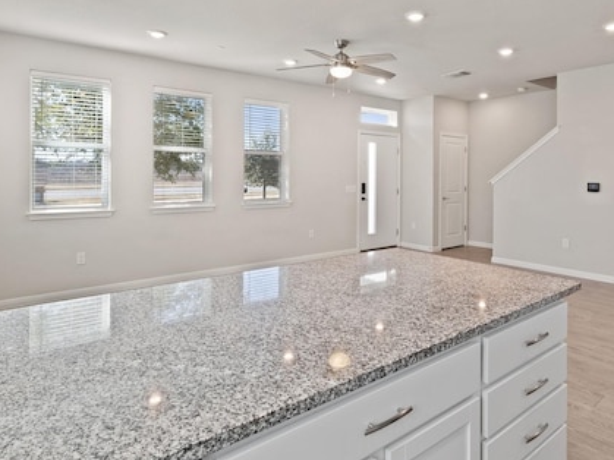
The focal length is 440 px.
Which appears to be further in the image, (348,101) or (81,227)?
(348,101)

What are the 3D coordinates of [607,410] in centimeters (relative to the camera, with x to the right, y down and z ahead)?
(170, 103, 234)

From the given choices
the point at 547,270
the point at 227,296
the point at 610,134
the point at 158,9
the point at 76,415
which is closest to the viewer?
the point at 76,415

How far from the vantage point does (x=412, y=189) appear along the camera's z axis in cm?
757

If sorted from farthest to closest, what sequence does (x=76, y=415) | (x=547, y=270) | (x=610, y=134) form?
(x=547, y=270)
(x=610, y=134)
(x=76, y=415)

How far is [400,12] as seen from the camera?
3519 mm

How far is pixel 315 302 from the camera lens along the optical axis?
1.50 metres

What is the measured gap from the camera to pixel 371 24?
3.83m

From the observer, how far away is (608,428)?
2.19m

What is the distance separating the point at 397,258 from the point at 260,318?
109 centimetres

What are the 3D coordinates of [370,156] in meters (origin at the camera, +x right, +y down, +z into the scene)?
(1.09, -1.26, 7.31)

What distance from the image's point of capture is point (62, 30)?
4.46 m

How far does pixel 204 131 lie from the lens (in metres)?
5.79

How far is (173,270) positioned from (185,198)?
35.4 inches

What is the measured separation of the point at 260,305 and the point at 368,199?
19.8 feet

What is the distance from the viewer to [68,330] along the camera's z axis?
1302 millimetres

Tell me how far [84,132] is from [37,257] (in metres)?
1.38

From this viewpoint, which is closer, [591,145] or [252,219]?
[591,145]

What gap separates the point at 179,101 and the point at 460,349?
5.22 metres

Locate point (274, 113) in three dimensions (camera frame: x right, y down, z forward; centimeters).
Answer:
(-43, -168, 631)

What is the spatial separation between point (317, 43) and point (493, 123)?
4265mm

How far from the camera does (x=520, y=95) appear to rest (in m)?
6.79

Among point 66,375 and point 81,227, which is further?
point 81,227
